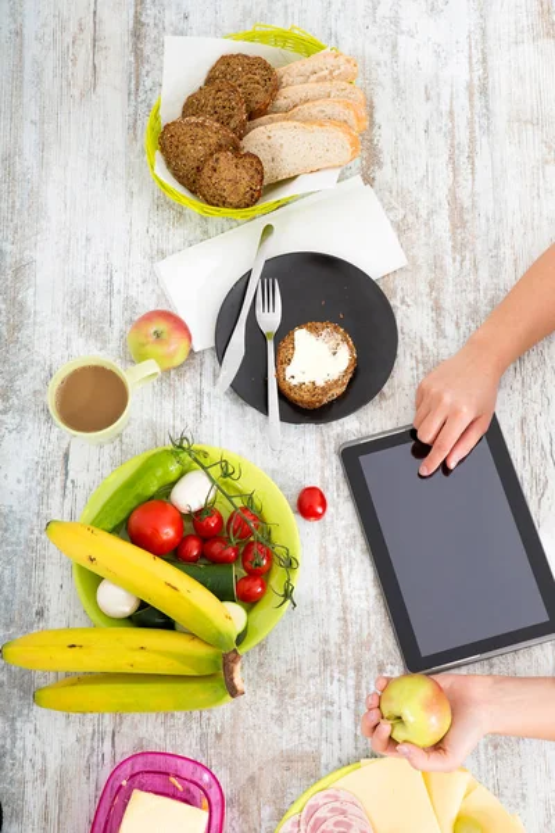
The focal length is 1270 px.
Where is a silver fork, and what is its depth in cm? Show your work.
Position in the image: (269, 331)
Edges: (268, 278), (275, 449)
Apparent span = √((275 − 268)² + (449 − 278)²) = 171 px
Actual span ≈ 18.4 cm
Depth = focal length × actual span ÷ apparent span = 1270 × 18.4 ÷ 171 = 136.7 cm
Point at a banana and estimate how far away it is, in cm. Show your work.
Position in the image: (143, 690)
Edges: (35, 699), (243, 687)
Apparent span = √((243 − 35)² + (699 − 687)²) = 208 px
Actual span ≈ 21.0 cm
Depth = focal length × actual span ÷ apparent span = 1270 × 21.0 ÷ 208 = 128.2 cm
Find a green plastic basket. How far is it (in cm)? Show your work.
Position in the image: (156, 127)
Edges: (182, 204), (292, 27)
Apparent span = √((292 − 182)² + (204 − 27)²) = 208 px
Actual span ≈ 23.3 cm
Depth = focal length × actual span ÷ apparent span = 1270 × 23.3 ÷ 208 = 142.3 cm
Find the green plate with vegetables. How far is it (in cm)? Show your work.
Position in the image: (224, 499)
Edges: (99, 487), (299, 562)
Apparent span = √((299 − 99)² + (562 − 487)²) = 214 px
Actual span ≈ 22.4 cm
Depth = focal length × actual span ÷ apparent span = 1270 × 22.4 ÷ 214 = 132.9 cm
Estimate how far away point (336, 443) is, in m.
1.389
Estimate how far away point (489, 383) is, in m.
1.364
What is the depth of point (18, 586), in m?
1.369
